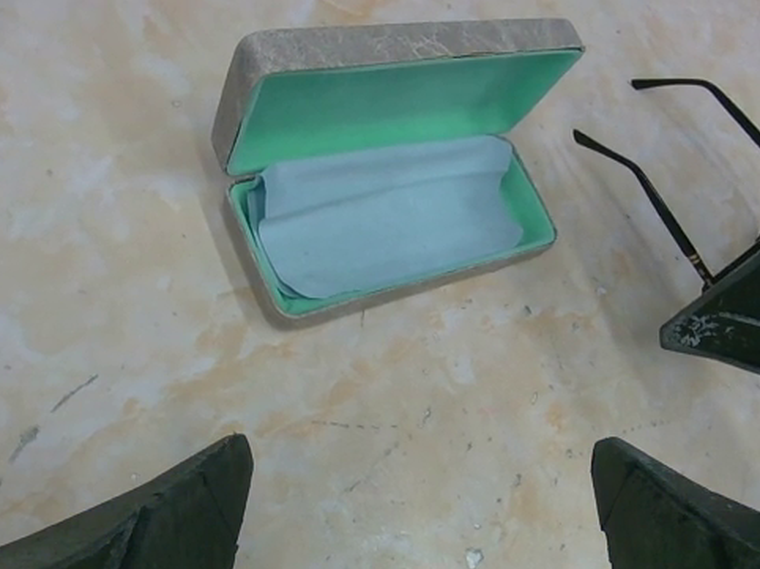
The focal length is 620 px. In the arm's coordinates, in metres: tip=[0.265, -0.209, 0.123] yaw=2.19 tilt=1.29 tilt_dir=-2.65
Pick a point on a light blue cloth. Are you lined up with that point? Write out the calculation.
Light blue cloth: at (387, 216)
Going straight down, the gripper lands at: (313, 520)
Error right in the picture ~ 0.022 m
Error up in the picture ~ 0.141 m
Picture right, in the arm's axes = (cos(yaw), sin(yaw)) = (cos(2.19), sin(2.19)) = (-0.580, 0.814)
Picture up, in the arm's axes = (-sin(yaw), cos(yaw)) = (-0.814, -0.580)
Move = error right * picture right + error up * picture up = 0.022 * (-0.580, 0.814) + 0.141 * (-0.814, -0.580) = (-0.128, -0.064) m
Goal = tip + move = (0.265, -0.209) + (-0.128, -0.064) = (0.137, -0.273) m
Length of the move = sqrt((-0.128)**2 + (-0.064)**2) = 0.143 m
Lined up (within 0.02 m)? 0.143 >= 0.02, so no
